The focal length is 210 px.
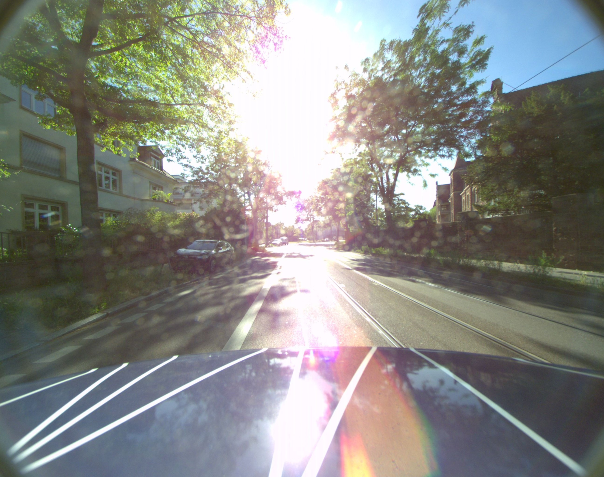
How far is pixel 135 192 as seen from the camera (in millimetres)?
17752

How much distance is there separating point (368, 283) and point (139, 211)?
19919 millimetres

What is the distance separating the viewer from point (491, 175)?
44.9 ft

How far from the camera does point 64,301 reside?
5.47 m

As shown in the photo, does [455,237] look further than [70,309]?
Yes

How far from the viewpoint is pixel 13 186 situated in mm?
10127

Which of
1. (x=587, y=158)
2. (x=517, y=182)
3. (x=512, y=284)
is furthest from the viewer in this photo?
(x=517, y=182)

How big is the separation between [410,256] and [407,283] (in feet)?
18.7

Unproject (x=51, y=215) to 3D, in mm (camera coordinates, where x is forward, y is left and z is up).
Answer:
(11820, 14034, 1418)

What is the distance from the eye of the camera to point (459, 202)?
54899 millimetres

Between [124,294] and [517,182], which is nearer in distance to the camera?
[124,294]

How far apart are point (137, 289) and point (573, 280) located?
13.5 m

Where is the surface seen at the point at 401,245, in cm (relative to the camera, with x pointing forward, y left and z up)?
(2049, -951, -43)

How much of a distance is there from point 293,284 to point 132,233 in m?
9.16

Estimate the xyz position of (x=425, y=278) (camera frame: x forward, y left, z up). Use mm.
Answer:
(8548, -4920, -1513)

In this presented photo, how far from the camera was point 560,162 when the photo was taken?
1082 centimetres

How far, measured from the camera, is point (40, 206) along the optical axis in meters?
11.3

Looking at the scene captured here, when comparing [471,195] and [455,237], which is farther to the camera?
[471,195]

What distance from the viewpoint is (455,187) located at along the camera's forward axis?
55214mm

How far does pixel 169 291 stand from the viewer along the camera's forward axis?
23.1 feet

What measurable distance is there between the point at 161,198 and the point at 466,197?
55.8 meters

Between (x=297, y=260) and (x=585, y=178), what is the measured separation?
16991mm

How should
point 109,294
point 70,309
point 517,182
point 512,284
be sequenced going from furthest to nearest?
point 517,182
point 512,284
point 109,294
point 70,309
